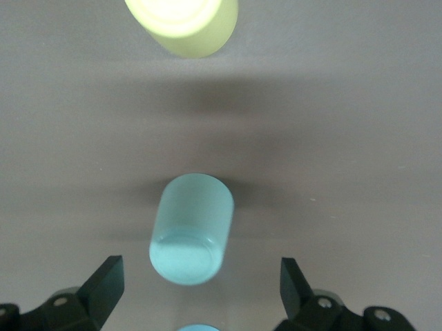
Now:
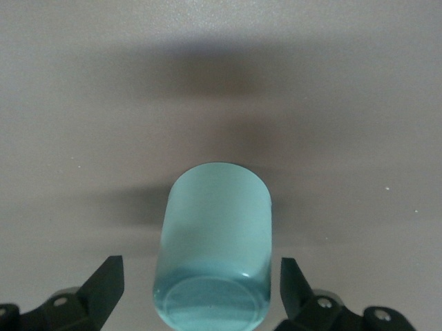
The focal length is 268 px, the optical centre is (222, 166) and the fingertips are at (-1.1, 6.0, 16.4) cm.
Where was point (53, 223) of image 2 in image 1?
[74, 210]
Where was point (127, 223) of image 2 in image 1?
[131, 211]
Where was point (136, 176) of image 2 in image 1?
[141, 176]
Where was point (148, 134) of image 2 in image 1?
[153, 146]
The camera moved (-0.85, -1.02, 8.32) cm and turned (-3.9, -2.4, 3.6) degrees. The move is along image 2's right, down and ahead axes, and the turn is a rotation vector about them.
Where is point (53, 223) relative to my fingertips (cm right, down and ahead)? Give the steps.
Match in image 1: (74, 210)
Lens distortion: small
With the camera's turn undone = (74, 210) rotated by (3.9, 2.4, -3.6) degrees = (92, 199)
Disparity in x = 92 - 53 = 39 px
Pixels from centre = 92 - 222 = -130 px
Depth = (focal length * move right - pixels from centre * move ahead) / disparity = (268 * (-0.85) - (-130) * 8.32) / 39 = (-227.8 - (-1081.6)) / 39 = 853.8 / 39 = 21.9 cm
Right of the camera ≈ -14.0 cm
Down from the camera ≈ 4.7 cm
From the fingertips = (right, down, depth) - fingertips = (-14.0, 4.7, 21.9) - (-1.1, 6.0, 16.4) = (-12.9, -1.3, 5.5) cm
Would closing now pinch that exact spot? no
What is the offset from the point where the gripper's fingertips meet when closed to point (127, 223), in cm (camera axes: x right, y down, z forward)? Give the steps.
Match in image 1: (131, 211)
Lens distortion: small
With the camera's turn undone = (131, 211) rotated by (3.9, 2.4, -3.6) degrees = (147, 197)
Disparity in y = 197 - 223 = -26 px
Pixels from centre = 197 - 166 = 31 px
Depth = (focal length * move down - pixels from centre * move ahead) / disparity = (268 * (-1.02) - 31 * 8.32) / (-26) = (-273.36 - 257.92) / (-26) = -531.28 / (-26) = 20.4 cm
Right of the camera = (x - centre x) * depth / focal length = (127 - 222) * 20.4 / 268 = -7.2 cm
Down from the camera = (y - centre y) * depth / focal length = (223 - 166) * 20.4 / 268 = 4.3 cm
From the fingertips = (right, down, depth) - fingertips = (-7.2, 4.3, 20.4) - (-1.1, 6.0, 16.4) = (-6.1, -1.7, 4.0) cm
Would closing now pinch that exact spot? no
